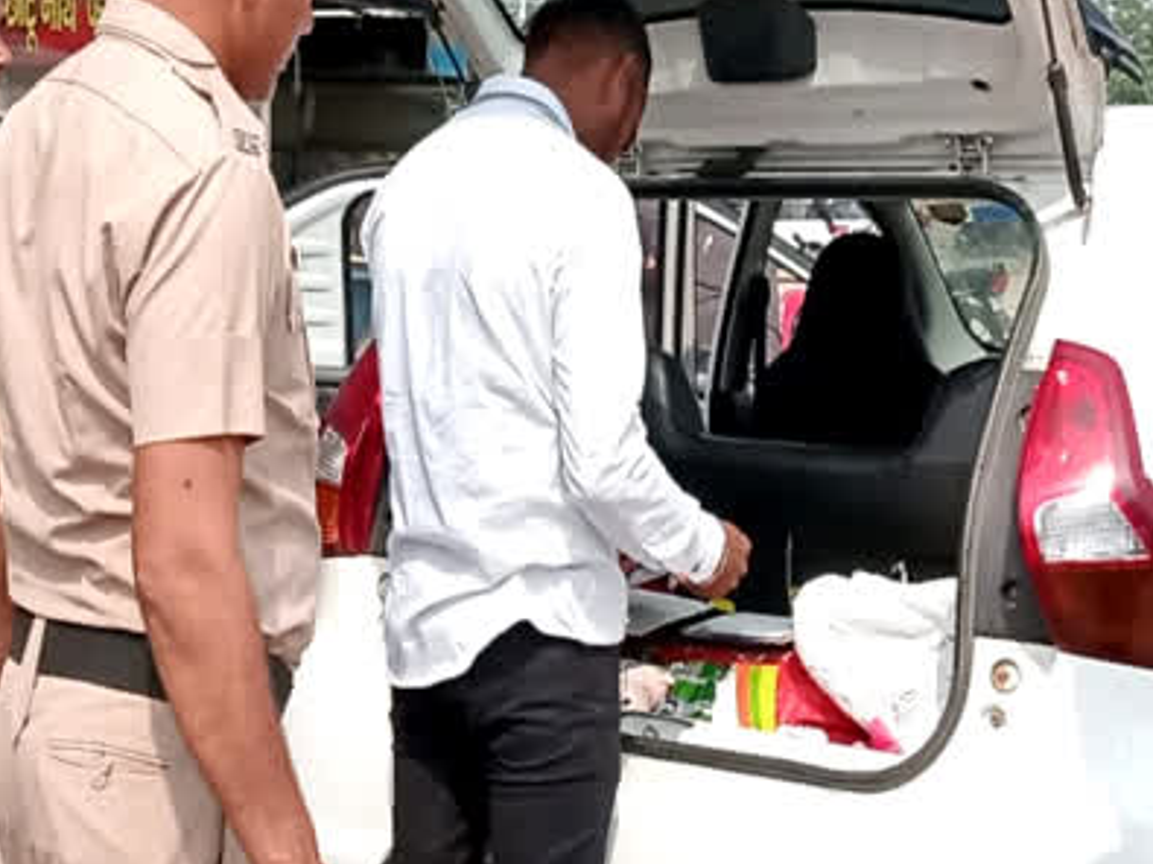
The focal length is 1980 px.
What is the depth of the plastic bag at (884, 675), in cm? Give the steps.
Endpoints: (876, 574), (877, 750)
Physical size ≈ 23.5 cm
Size in pixels = √((877 − 876)² + (750 − 574)²) = 176 px
Depth = focal length × physical size ÷ size in pixels = 1980 × 23.5 ÷ 176 = 264.4 cm
